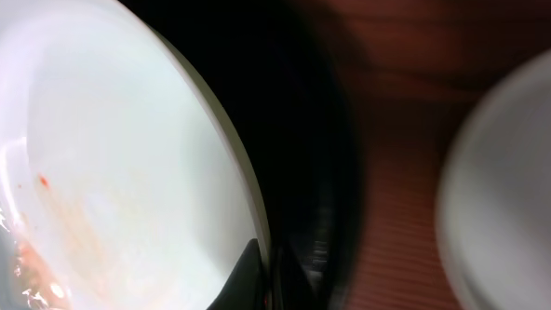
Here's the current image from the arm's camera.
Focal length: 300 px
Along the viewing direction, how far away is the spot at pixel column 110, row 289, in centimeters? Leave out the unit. 13.6
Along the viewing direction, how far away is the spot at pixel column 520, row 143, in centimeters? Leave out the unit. 17.3
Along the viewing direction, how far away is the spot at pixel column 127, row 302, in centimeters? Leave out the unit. 13.5
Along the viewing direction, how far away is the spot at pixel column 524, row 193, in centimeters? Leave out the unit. 17.3
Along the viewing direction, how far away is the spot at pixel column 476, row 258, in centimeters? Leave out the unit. 17.5
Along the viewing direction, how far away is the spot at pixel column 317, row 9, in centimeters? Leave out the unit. 18.6
